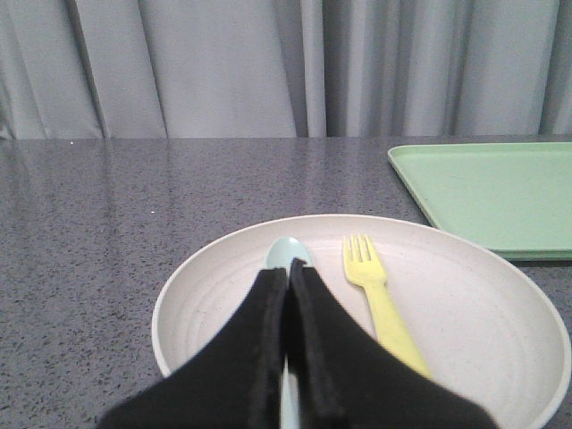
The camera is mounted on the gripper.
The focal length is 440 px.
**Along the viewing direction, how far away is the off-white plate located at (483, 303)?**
254 millimetres

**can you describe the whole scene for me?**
a round off-white plate sits on a dark speckled surface, with a yellow fork and a pale spoon on it. a flat light green item lies behind it to the right, and there's a pale panelled backdrop at the back. a dark pointed shape, probably part of the gripper, pokes up from the bottom of the view.

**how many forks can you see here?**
just one

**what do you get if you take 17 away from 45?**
taking 17 away from 45 leaves 28.

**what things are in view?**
there's an off-white plate, a yellow fork, a pale blue-grey spoon, a flat green board or mat, and a dark gripper tip.

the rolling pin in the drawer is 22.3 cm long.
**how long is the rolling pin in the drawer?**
22.3 cm

